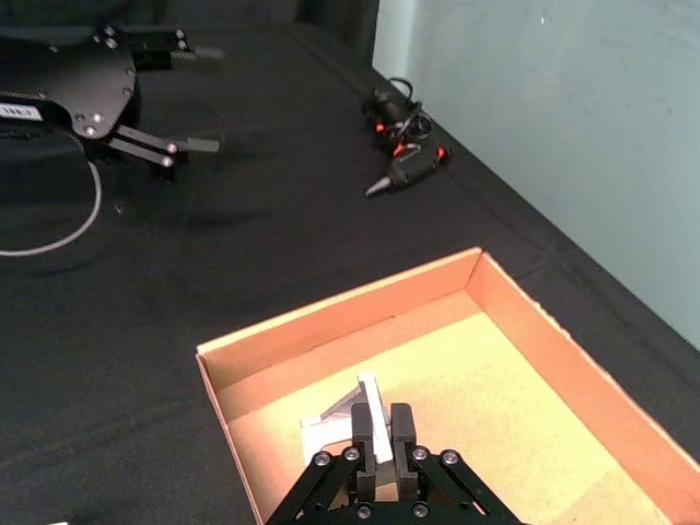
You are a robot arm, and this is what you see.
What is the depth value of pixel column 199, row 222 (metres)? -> 0.346 metres
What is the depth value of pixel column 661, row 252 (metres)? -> 0.593 metres
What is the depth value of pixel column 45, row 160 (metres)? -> 0.371 metres
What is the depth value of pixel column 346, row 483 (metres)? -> 0.126 metres
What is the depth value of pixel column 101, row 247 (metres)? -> 0.314 metres
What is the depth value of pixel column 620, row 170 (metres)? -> 0.614 metres
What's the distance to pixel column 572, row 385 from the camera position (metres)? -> 0.269 metres
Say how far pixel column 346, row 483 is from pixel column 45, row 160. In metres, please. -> 0.392 metres
